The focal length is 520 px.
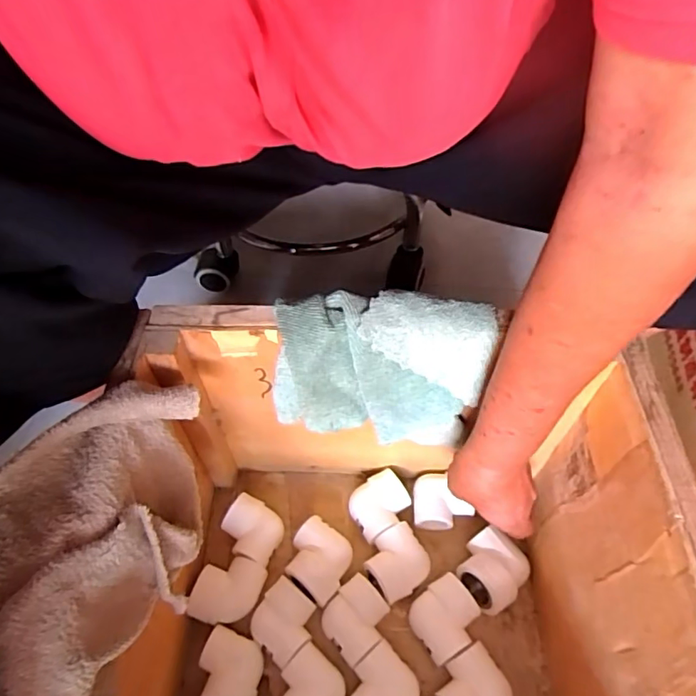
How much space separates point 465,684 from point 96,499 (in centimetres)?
32.8

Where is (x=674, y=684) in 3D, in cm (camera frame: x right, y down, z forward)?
(16.6, 17.3, 28.0)

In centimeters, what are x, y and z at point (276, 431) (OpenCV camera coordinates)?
(-6.9, 7.8, 47.7)

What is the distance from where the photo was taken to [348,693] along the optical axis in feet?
1.39

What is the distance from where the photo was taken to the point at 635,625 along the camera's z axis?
0.32 metres

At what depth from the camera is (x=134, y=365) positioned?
337mm

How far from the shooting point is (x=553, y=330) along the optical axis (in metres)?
0.28

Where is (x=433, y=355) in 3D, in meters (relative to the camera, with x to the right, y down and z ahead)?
(0.056, 0.006, 0.359)

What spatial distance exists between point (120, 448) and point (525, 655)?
1.279 ft

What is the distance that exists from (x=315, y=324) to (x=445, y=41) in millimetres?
188

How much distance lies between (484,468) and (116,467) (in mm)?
245

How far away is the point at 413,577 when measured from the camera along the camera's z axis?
470mm

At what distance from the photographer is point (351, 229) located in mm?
840

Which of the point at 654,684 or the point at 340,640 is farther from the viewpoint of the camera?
the point at 340,640

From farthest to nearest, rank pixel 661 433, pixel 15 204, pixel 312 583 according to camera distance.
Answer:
1. pixel 312 583
2. pixel 661 433
3. pixel 15 204

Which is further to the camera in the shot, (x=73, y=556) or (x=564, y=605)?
(x=564, y=605)

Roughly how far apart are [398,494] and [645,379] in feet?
0.83

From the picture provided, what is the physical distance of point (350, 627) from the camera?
446mm

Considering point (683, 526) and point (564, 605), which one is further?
point (564, 605)

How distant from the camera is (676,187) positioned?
0.21 m

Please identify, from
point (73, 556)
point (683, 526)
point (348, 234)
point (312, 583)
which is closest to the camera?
point (73, 556)

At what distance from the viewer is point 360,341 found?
34.3cm

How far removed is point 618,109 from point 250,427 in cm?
36.2
